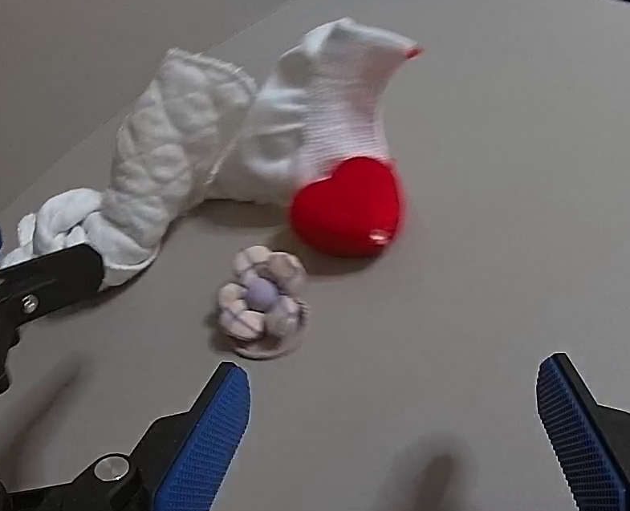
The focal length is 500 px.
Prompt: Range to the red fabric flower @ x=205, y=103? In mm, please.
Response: No red fabric flower visible

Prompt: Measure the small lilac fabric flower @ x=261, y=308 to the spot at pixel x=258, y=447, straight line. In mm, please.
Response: 53

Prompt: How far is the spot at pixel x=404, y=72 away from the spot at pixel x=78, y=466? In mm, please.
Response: 274

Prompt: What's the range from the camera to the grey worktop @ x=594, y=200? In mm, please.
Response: 175

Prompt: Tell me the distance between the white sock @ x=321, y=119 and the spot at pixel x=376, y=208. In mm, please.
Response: 47

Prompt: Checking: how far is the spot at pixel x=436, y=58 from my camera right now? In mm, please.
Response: 280

